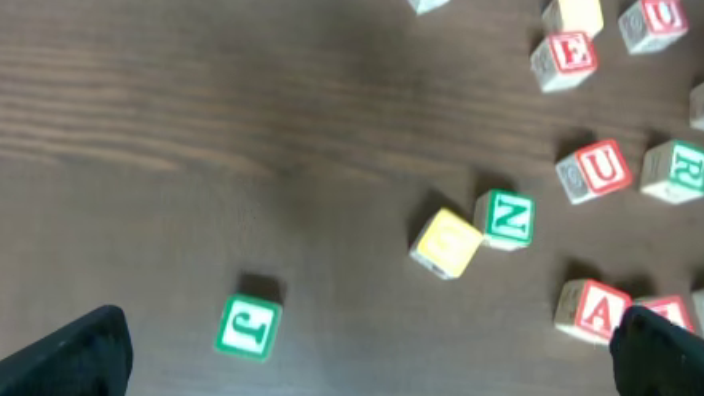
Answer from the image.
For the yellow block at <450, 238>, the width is 3.1 centimeters.
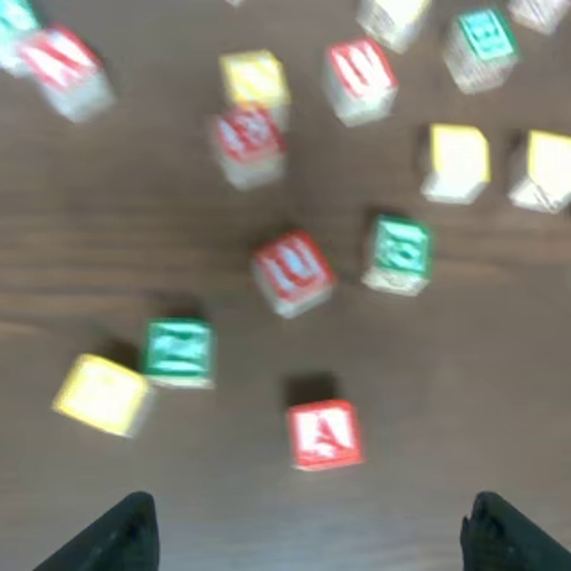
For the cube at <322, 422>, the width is 3.3 centimeters.
